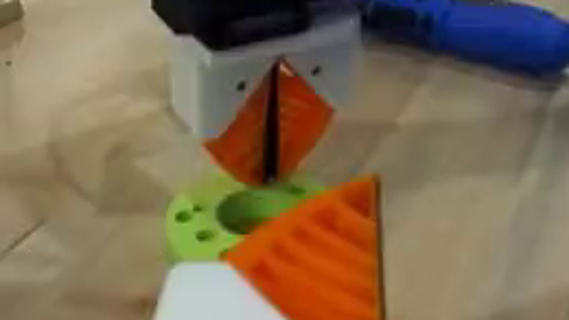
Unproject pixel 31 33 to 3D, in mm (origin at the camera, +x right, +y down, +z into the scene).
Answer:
(-184, -93, 616)

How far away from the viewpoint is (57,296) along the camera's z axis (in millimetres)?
396

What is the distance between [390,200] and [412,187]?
1.8cm

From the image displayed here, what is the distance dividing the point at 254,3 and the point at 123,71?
258mm

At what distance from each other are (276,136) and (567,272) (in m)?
0.16

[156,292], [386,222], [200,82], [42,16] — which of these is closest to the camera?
[200,82]

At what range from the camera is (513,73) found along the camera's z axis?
1.832ft

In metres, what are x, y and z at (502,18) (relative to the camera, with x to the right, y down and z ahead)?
(0.152, -0.099, 0.542)

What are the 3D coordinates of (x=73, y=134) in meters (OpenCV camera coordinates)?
(-0.127, -0.015, 0.507)

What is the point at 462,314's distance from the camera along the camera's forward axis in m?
0.38

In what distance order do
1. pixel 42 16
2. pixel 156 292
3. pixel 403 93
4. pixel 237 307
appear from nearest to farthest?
pixel 237 307
pixel 156 292
pixel 403 93
pixel 42 16

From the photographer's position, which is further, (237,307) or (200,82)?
(200,82)

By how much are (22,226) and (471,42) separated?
31.5 centimetres

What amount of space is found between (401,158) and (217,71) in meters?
0.16

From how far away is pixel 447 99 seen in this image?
1.748 ft

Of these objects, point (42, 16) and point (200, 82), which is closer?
point (200, 82)

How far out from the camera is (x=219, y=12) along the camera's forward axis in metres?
0.32

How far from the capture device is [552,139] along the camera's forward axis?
49.2cm

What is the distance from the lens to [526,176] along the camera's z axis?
46.3cm

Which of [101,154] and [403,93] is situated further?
[403,93]

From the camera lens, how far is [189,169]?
47.5 centimetres

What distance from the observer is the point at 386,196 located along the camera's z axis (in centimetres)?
45.0

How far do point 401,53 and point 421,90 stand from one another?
5.4 cm
